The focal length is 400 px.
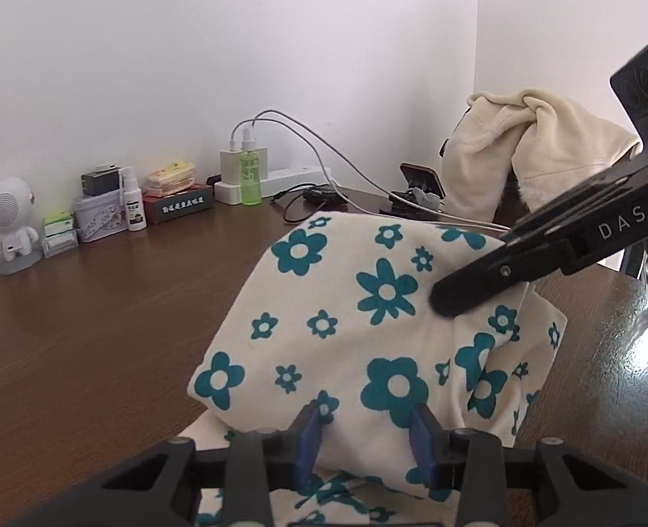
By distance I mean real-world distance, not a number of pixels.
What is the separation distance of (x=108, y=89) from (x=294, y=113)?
38.9cm

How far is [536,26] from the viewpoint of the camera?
0.972 meters

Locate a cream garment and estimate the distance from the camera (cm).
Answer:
(527, 146), 75.9 cm

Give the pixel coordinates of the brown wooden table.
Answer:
[69, 329]

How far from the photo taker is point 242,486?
0.234 feet

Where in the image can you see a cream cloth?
(366, 319)

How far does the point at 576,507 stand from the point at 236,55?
0.791 metres

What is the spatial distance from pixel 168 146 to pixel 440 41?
841mm

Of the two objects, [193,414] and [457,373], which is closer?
[457,373]

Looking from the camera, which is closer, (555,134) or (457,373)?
(457,373)

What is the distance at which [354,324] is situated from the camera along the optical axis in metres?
0.172

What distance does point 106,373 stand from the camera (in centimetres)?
25.4

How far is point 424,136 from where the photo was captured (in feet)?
3.606

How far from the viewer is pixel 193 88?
64.3 centimetres

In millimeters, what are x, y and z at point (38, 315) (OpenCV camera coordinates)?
(-296, 40, 333)

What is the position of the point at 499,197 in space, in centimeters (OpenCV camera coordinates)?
(40.1, -16.2, 85.6)

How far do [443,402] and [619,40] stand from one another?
1.286m

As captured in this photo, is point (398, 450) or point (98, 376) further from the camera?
point (98, 376)

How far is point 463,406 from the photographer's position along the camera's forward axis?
0.153 meters

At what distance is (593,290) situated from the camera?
36.2 centimetres
